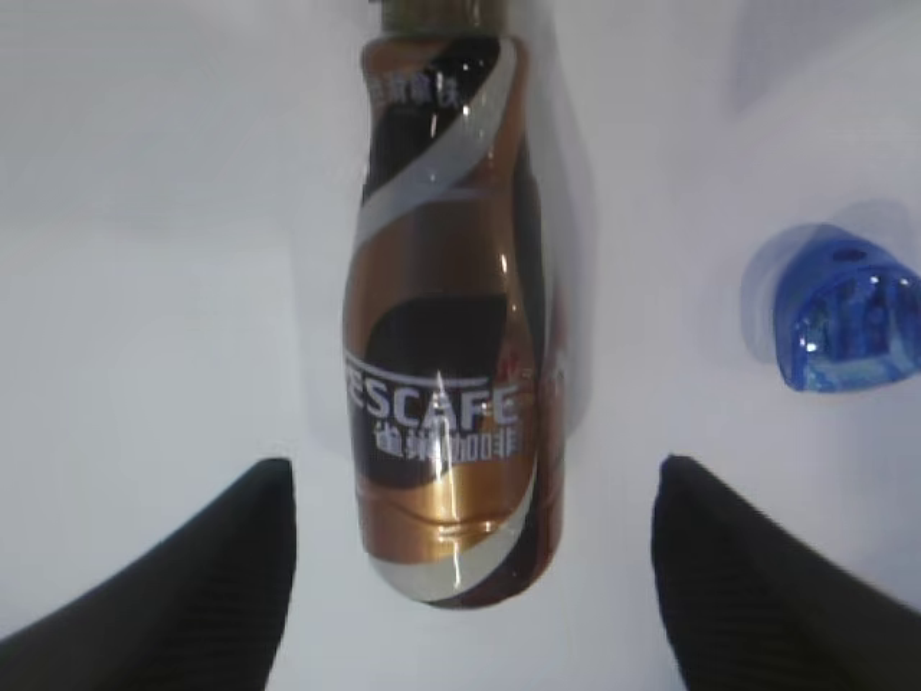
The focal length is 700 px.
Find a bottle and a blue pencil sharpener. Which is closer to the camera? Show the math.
Bottle: pixel (452, 324), depth ≈ 15.4 cm
Blue pencil sharpener: pixel (849, 303), depth ≈ 18.3 cm
Depths: 15.4 < 18.3
Answer: bottle
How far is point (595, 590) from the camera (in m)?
0.260
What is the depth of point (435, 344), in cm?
15.6
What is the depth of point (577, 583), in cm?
25.9
